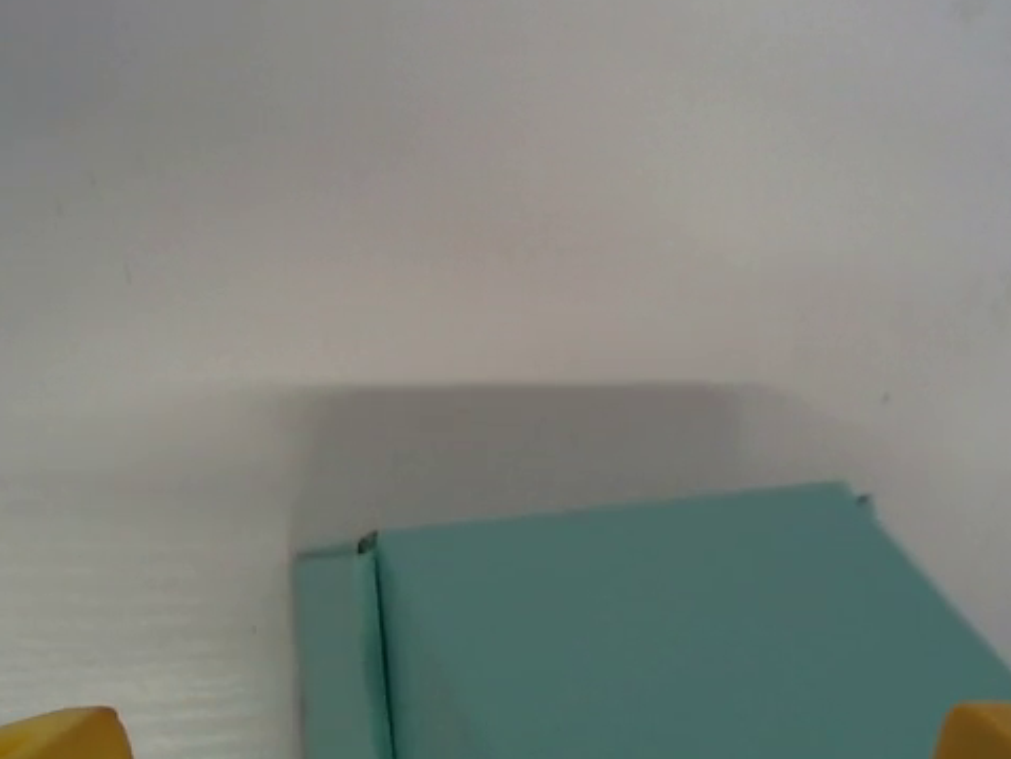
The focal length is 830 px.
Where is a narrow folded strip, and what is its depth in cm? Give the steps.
Pixel: (346, 749)
Edges: (304, 754), (391, 745)
Size in the image = √((391 - 304)² + (754 - 745)²) = 87 px
Real size ≈ 2.1 cm
Depth = focal length · real size / size in the image = 830 · 2.1 / 87 = 20.0 cm
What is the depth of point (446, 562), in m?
0.181
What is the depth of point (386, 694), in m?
0.189
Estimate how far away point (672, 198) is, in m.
0.251
